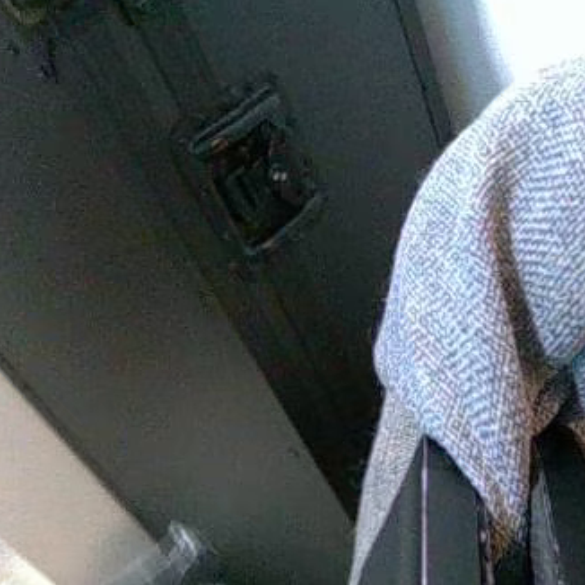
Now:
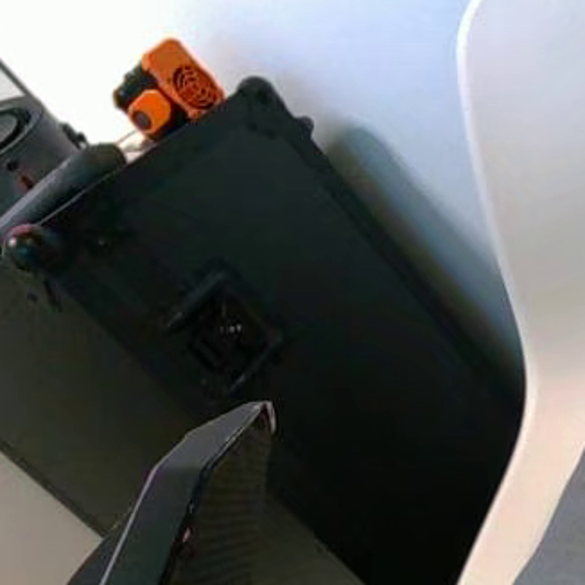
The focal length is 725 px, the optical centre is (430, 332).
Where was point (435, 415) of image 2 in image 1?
hidden
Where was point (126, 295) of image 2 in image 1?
[153, 87]
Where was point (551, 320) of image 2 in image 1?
out of view
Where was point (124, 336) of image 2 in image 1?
[141, 148]
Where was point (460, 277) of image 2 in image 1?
hidden
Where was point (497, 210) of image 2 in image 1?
out of view
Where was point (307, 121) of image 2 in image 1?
out of view
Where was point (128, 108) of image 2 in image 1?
out of view
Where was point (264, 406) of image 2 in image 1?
on the gripper
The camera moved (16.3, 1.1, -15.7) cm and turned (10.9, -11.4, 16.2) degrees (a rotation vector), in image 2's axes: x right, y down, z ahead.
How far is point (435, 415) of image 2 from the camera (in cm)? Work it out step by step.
Same point in image 1: hidden, so can't triangulate
Estimated depth ≈ 84.6 cm
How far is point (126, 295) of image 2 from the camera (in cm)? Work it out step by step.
Same point in image 1: (153, 87)
Lens distortion: small
With the camera's turn undone = (153, 87) rotated by (-10.9, 11.4, -16.2) degrees = (281, 300)
Parallax in x = 281 - 126 = 155 px
Pixels from centre = 281 - 430 = -149 px
Depth = (focal length × move right - pixels from centre × move ahead) / parallax = (725 × 16.3 - (-149) × (-15.7)) / 155 = (11817.5 - 2339.3) / 155 = 9478.2 / 155 = 61.1 cm
